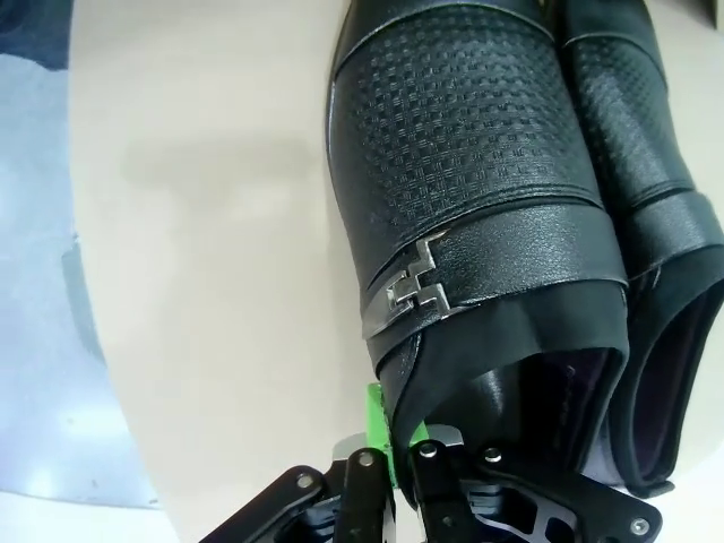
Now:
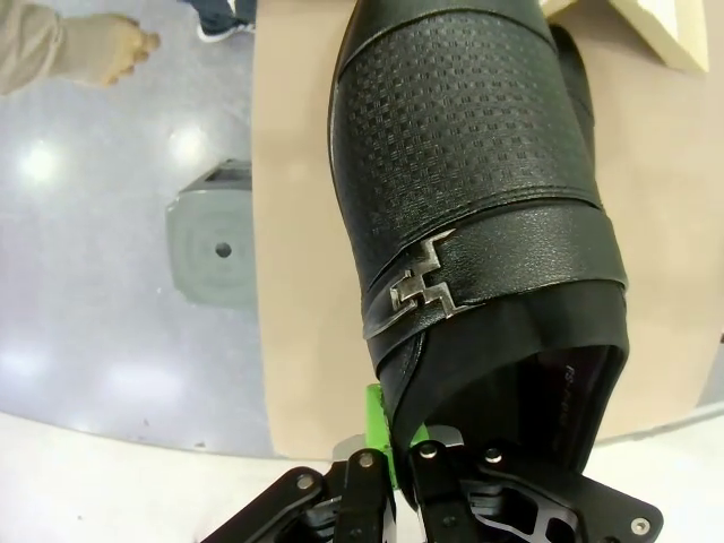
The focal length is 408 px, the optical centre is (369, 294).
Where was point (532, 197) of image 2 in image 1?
moved
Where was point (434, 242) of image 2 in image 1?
moved
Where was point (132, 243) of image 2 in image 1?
[46, 291]
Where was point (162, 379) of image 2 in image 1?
[100, 437]
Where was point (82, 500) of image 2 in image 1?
out of view
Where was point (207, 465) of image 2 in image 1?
[165, 522]
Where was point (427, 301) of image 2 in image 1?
moved
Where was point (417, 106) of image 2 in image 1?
moved
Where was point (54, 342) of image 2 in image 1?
out of view
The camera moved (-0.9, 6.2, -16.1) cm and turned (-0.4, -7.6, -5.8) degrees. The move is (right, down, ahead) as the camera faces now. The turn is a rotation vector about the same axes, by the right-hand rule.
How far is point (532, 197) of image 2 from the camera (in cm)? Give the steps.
In image 1: it moved, so can't triangulate
Estimated depth ~ 9.5 cm
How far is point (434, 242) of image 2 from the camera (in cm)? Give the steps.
In image 1: it moved, so can't triangulate
Estimated depth ~ 10.0 cm
